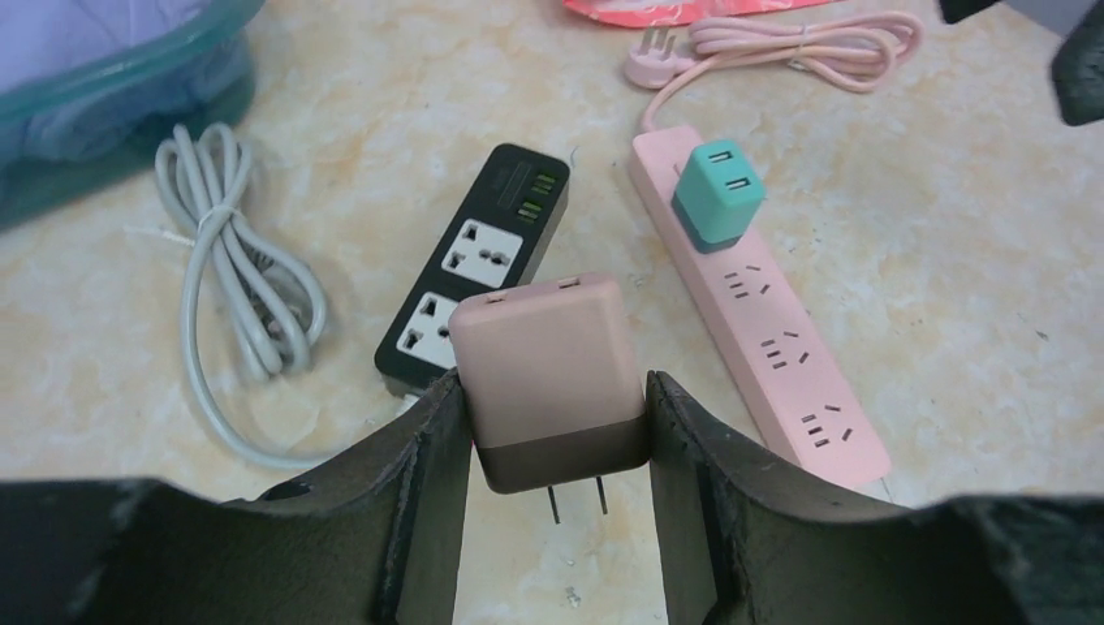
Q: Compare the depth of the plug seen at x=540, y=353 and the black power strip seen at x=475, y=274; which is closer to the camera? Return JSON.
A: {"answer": "plug"}
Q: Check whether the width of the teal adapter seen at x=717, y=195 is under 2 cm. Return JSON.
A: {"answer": false}
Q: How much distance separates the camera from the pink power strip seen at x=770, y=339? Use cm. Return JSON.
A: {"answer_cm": 29}
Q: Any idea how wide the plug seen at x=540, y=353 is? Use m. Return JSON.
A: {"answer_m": 0.04}
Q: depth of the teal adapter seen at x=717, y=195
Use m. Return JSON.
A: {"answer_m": 0.27}
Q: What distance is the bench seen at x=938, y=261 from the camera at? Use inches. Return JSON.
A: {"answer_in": 14}
